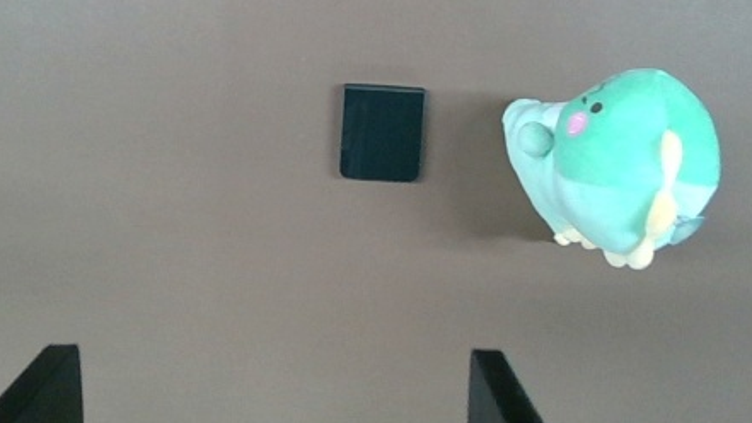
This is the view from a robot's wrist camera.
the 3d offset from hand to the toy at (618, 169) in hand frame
right by 20 cm, up by 0 cm, forward by 25 cm
